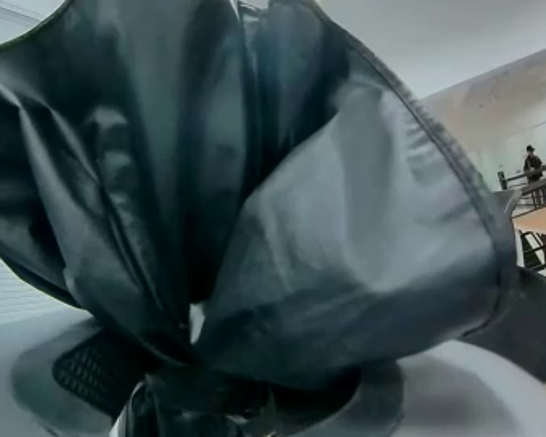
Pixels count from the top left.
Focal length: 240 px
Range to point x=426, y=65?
1.971 m
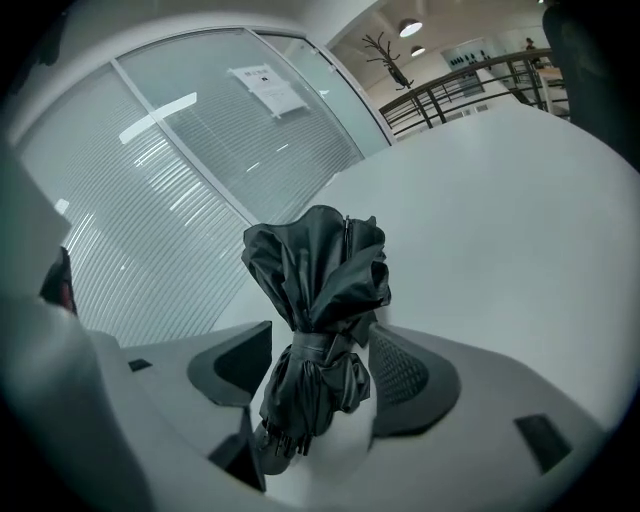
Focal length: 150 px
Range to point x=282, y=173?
0.678 m
